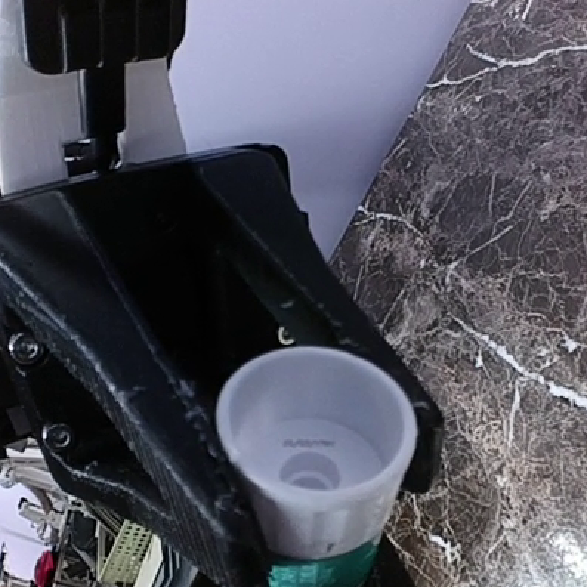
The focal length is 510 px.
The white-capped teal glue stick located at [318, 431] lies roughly 4.9 cm from the fingertips.
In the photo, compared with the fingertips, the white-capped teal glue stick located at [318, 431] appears higher.
